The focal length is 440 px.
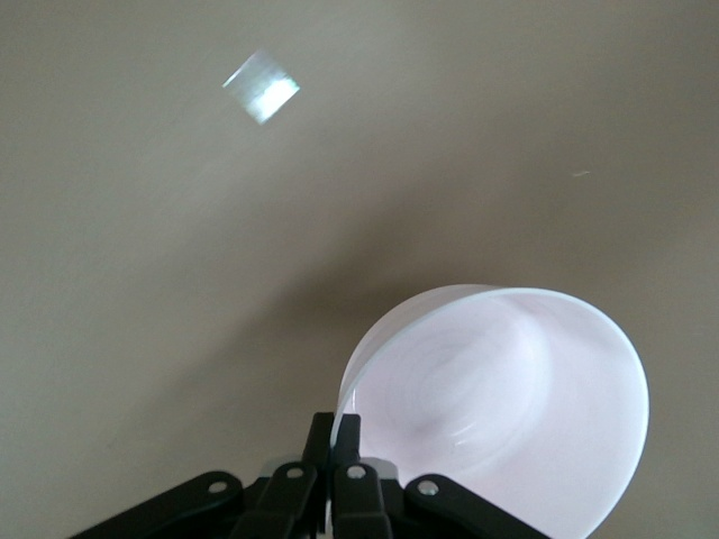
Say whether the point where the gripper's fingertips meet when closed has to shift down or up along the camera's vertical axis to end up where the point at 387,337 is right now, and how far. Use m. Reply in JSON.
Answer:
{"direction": "up", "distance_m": 0.040}

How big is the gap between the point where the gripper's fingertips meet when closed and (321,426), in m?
0.02

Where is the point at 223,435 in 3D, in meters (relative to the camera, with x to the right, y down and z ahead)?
(-0.097, 0.111, 0.299)

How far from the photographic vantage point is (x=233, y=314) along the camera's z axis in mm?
278

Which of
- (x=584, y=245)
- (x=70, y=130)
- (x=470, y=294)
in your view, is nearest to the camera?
(x=470, y=294)

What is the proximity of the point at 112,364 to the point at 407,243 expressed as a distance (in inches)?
8.03

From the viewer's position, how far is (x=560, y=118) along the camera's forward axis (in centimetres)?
27.5

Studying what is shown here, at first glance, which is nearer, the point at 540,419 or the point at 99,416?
the point at 540,419

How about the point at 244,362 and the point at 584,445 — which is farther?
the point at 244,362

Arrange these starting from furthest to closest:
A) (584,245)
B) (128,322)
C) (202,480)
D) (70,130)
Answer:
1. (584,245)
2. (128,322)
3. (70,130)
4. (202,480)

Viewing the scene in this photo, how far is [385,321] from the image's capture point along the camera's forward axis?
7.03 inches

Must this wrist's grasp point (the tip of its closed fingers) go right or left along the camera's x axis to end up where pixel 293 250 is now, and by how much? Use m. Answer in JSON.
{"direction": "left", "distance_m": 0.033}

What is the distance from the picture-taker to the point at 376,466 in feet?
0.43

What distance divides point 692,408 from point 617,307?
0.399 ft

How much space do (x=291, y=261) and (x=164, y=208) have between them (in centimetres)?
8.1

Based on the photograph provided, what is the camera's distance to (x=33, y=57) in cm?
22.8

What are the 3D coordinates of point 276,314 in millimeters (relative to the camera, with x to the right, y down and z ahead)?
(-56, 26, 283)

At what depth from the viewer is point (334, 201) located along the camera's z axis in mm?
269

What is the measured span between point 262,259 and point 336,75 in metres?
0.12

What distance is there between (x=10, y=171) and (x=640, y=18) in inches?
15.02

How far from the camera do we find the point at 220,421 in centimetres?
29.6

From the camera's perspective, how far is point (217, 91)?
0.802ft

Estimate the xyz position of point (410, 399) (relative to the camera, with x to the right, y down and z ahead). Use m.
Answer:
(0.023, 0.060, 0.208)

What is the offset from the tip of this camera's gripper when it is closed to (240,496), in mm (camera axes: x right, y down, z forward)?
(-21, -5, -53)

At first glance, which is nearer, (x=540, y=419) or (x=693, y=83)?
(x=540, y=419)

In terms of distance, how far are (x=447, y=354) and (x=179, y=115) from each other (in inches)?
7.74

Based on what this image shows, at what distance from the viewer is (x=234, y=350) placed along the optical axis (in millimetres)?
285
